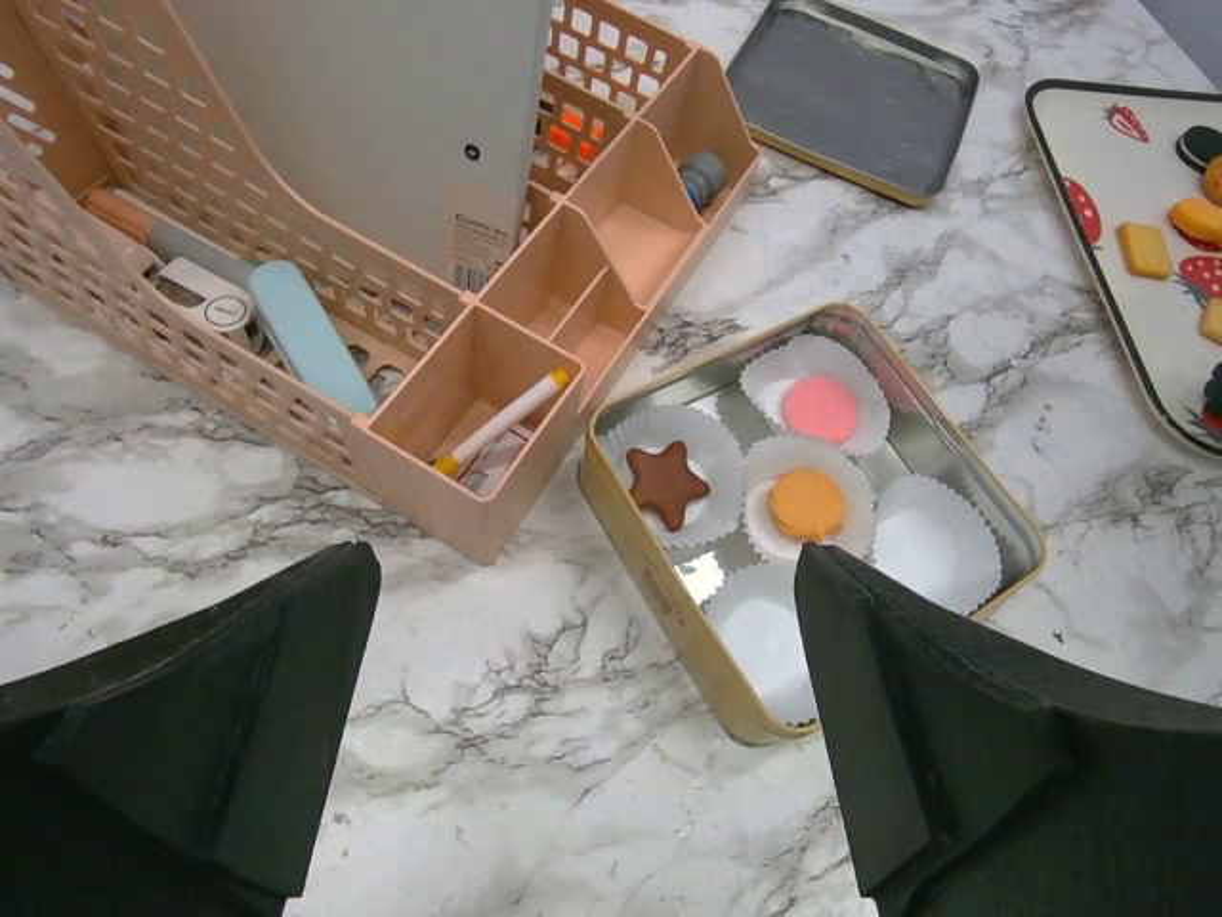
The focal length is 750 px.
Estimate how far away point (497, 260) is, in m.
0.396
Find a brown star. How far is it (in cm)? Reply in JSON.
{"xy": [669, 486], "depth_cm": 40.6}
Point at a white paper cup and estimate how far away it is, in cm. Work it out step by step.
Position in the image: (936, 545)
Edge pixels: (878, 507), (999, 581)
Apparent size = √((999 − 878)² + (581 − 507)²) = 142 px
Actual size ≈ 7.2 cm
Distance = focal length × actual size / apparent size = 750 × 7.2 / 142 = 38.0 cm
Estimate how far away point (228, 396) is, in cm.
37.9
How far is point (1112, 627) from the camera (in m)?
0.427
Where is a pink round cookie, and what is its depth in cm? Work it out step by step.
Position in the image: (821, 405)
Edge pixels: (785, 395), (858, 418)
Apparent size = √((858 − 785)² + (418 − 395)²) = 77 px
Actual size ≈ 4.5 cm
Distance = focal length × actual size / apparent size = 750 × 4.5 / 77 = 43.8 cm
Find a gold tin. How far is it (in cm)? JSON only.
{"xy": [927, 444], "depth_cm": 41.7}
